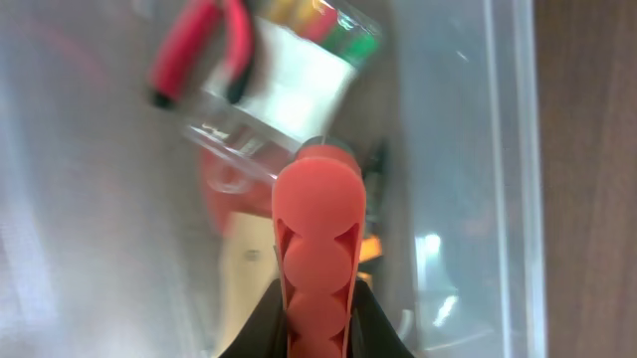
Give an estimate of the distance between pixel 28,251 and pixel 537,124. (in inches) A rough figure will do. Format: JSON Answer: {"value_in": 14}
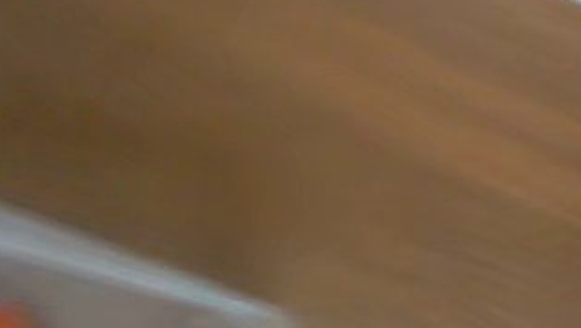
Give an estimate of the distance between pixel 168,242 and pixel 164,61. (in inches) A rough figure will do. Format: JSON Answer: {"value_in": 5}
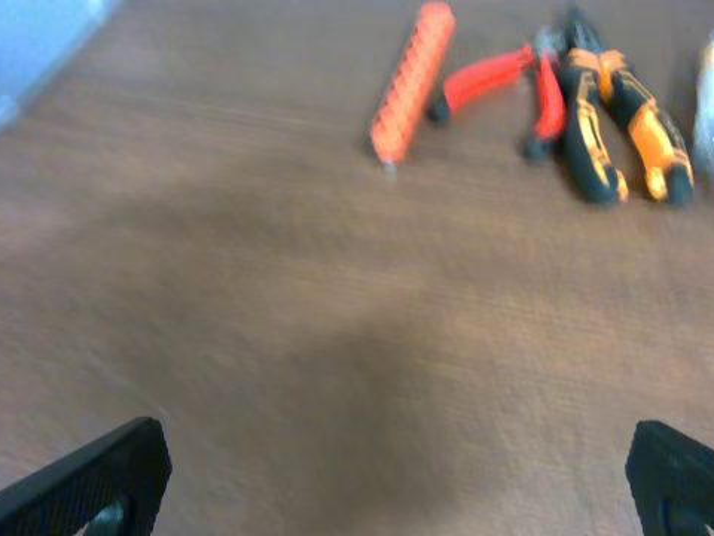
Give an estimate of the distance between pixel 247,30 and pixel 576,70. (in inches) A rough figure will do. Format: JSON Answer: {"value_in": 9}
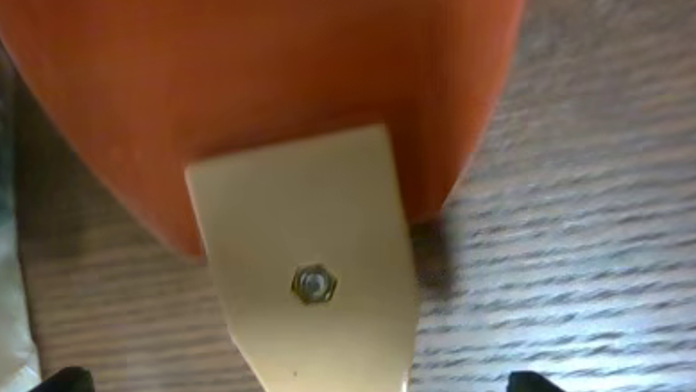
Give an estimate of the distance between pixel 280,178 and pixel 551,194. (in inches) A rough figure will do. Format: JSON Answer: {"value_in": 2}
